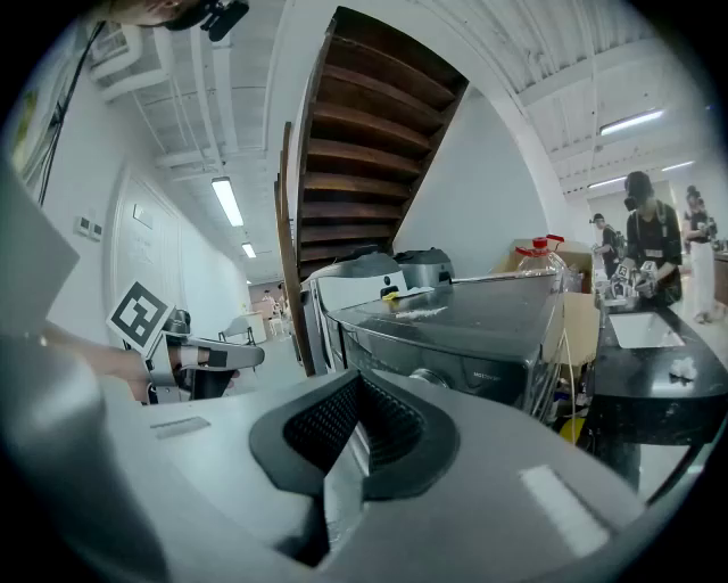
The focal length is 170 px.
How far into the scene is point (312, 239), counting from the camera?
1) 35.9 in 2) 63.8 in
2
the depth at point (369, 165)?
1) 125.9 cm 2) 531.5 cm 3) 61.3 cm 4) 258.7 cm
1
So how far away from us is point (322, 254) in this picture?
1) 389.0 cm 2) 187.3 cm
2
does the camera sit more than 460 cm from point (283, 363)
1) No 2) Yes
1
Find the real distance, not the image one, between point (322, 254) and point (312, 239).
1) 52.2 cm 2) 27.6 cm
2
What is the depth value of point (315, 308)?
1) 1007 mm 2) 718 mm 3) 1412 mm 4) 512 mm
1
